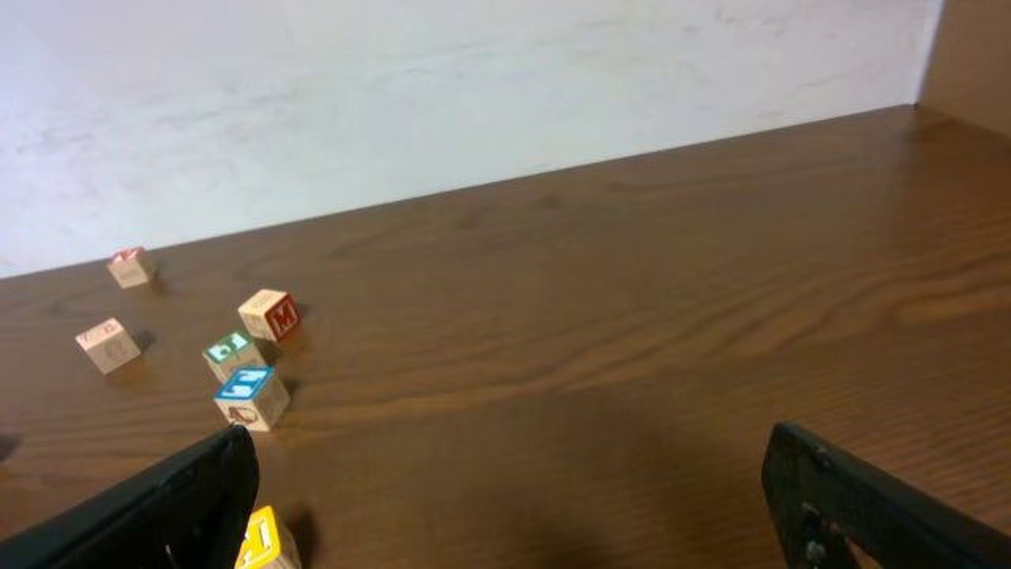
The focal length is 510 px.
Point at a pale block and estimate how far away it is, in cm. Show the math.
Location: (111, 348)
Edge pixels: (95, 327), (121, 365)
Apparent size = sqrt((121 - 95)**2 + (365 - 327)**2) = 46 px
True size ~ 3.7 cm
Depth = focal length * true size / apparent size = 510 * 3.7 / 46 = 41.0 cm
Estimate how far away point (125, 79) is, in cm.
50.9
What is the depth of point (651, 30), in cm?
52.8
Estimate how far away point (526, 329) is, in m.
0.383
